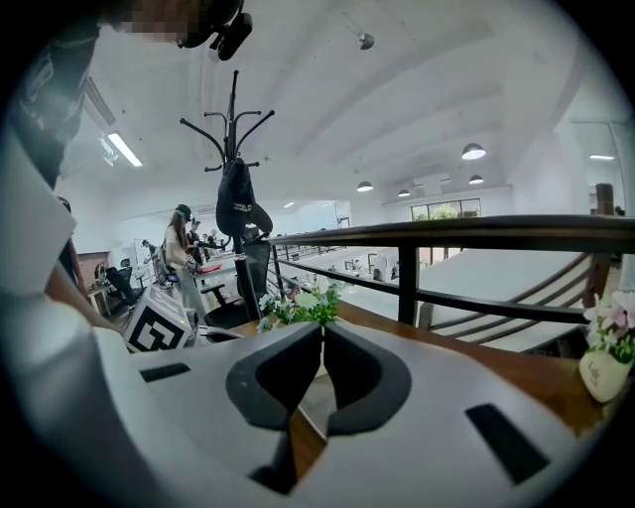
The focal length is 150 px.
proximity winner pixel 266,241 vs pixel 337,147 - Pixel 266,241.
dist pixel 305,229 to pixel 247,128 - 3.28 m.
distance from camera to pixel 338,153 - 3.96 m.
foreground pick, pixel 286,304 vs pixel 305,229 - Pixel 286,304.
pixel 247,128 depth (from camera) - 2.55 m.
